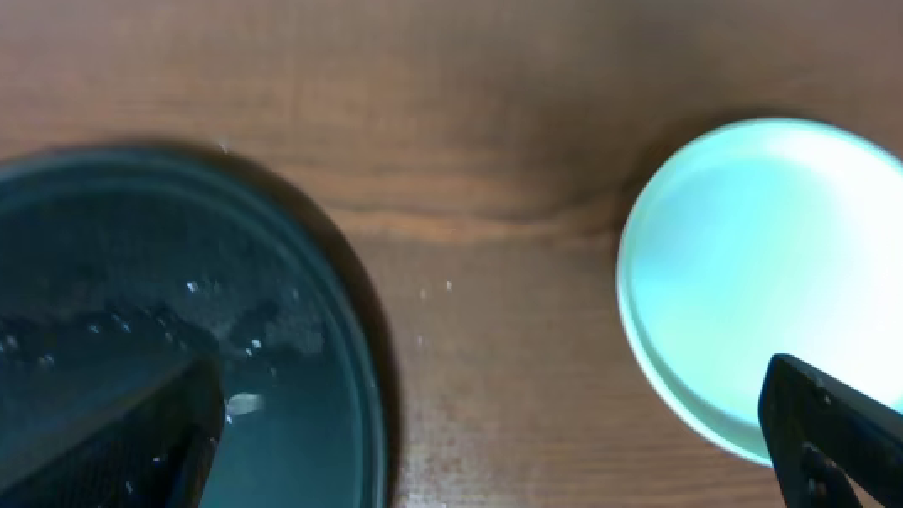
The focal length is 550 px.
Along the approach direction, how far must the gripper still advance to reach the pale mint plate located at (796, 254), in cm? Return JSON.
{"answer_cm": 20.9}

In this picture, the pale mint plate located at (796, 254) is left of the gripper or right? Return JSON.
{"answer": "right"}

